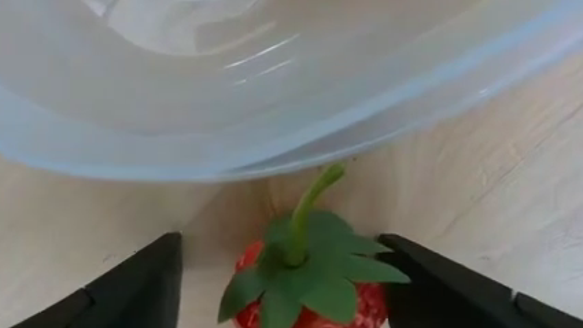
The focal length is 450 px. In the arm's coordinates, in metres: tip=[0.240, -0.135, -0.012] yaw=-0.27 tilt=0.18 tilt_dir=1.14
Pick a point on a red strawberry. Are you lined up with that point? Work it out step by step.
Red strawberry: pixel (313, 308)
Going straight down, the gripper lands at: (268, 251)
Gap right in the picture ~ 0.005 m
Gap up in the picture ~ -0.002 m
Picture right, in the arm's axes = (cos(yaw), sin(yaw)) = (cos(-0.27), sin(-0.27)) = (0.964, -0.267)
Picture up, in the arm's axes = (-sin(yaw), cos(yaw)) = (0.267, 0.964)
Move = gap right * picture right + gap up * picture up = 0.005 * (0.964, -0.267) + (-0.002) * (0.267, 0.964) = (0.004, -0.003) m
New position = tip + move = (0.240, -0.135) + (0.004, -0.003) = (0.244, -0.138) m
Distance to move = sqrt(0.004**2 + (-0.003)**2) = 0.005 m
Lined up (within 0.02 m)? 0.005 < 0.02, so yes
